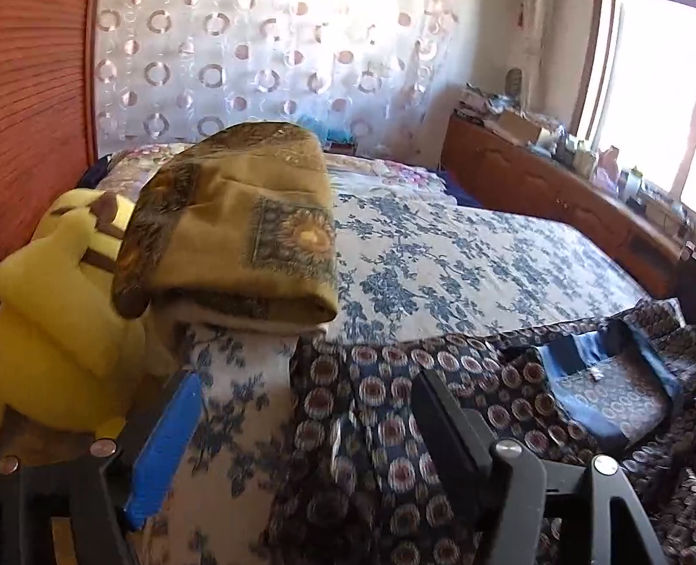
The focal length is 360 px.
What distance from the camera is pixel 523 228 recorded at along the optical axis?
52.8cm

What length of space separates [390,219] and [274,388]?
0.937 feet

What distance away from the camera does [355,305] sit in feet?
0.975

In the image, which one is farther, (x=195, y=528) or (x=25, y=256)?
(x=25, y=256)

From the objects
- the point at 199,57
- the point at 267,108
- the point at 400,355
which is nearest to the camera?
the point at 400,355

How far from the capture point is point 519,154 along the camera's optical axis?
1712 millimetres

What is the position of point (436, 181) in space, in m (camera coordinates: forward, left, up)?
(1.524, -0.397, 0.441)

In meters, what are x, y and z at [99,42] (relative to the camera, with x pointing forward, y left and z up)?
(1.314, 1.322, 1.360)

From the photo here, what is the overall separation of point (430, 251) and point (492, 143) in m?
1.842

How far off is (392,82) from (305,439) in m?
2.234

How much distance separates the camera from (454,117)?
2169 mm

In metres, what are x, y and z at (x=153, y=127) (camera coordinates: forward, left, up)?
(1.734, 1.096, 0.909)

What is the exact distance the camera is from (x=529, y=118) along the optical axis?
1.750m

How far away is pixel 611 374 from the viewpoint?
0.859 feet

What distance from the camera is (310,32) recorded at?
1.677 m

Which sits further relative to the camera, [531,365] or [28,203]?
[28,203]

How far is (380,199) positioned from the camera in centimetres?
48.5

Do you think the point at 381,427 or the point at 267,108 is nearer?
the point at 381,427

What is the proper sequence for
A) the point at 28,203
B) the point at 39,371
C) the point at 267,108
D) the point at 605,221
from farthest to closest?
the point at 267,108
the point at 605,221
the point at 28,203
the point at 39,371

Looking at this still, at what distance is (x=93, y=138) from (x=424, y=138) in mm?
1943

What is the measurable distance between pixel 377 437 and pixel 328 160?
1406 mm

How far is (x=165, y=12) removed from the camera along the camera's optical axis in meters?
1.358

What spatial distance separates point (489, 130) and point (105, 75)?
2.261m
